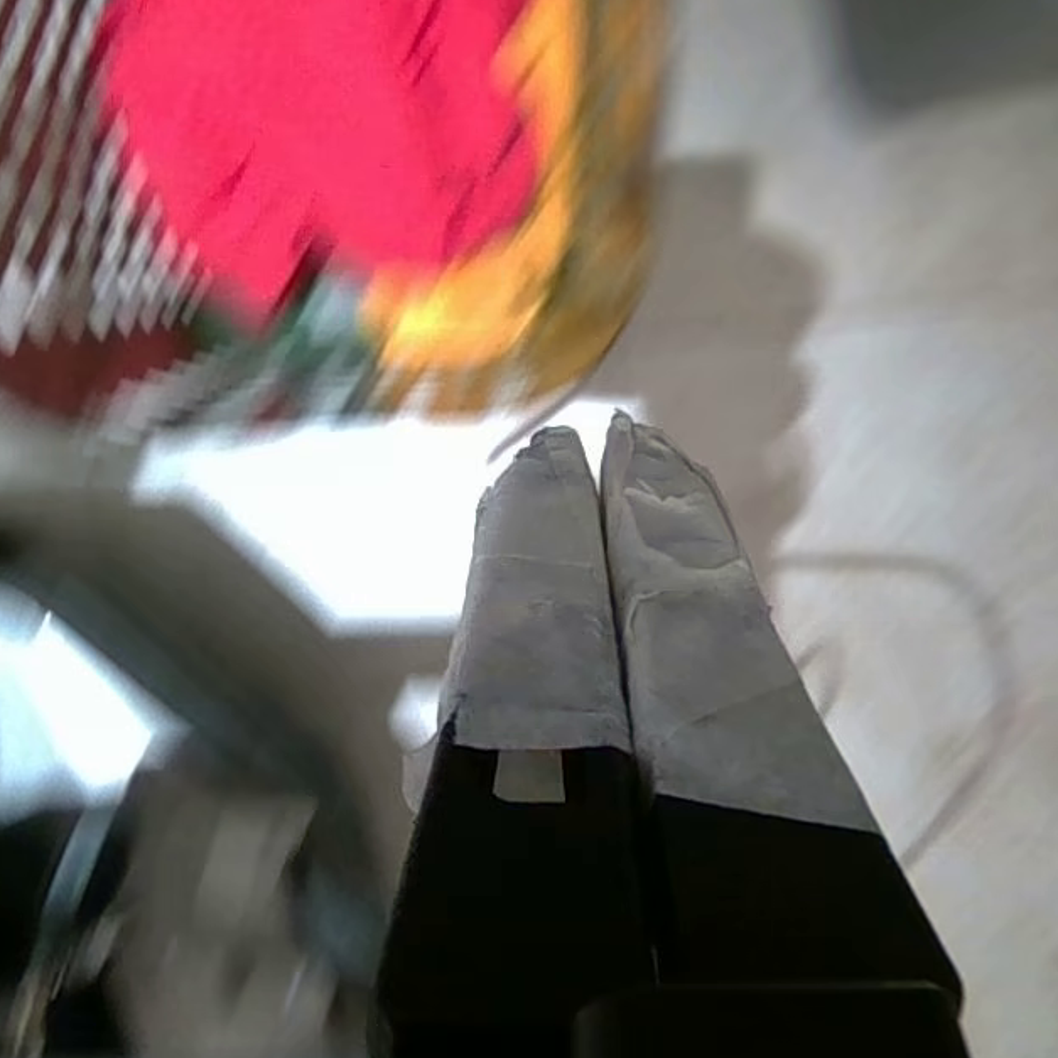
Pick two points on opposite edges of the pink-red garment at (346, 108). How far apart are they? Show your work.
True span ≈ 20.0 cm
Edge pixels: (108, 108), (518, 108)
Apparent span = 518 - 108 = 410 px
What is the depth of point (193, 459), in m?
0.700
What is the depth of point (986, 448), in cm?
69.7
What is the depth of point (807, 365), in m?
0.691
